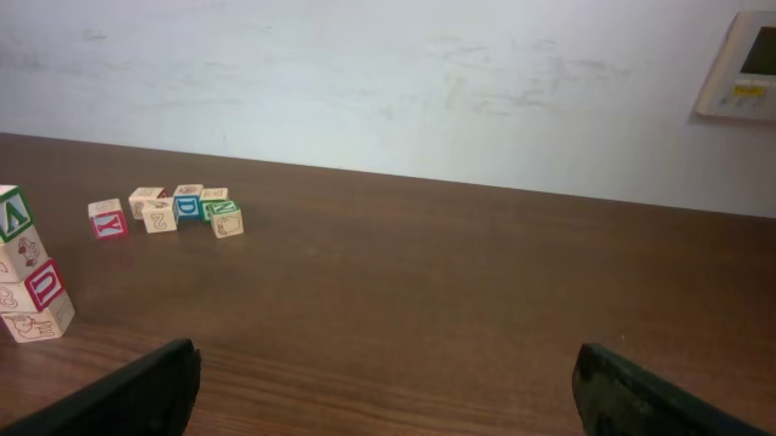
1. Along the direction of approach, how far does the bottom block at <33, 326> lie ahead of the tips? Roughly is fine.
0.16 m
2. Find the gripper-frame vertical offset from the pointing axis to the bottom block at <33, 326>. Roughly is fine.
down 0.13 m
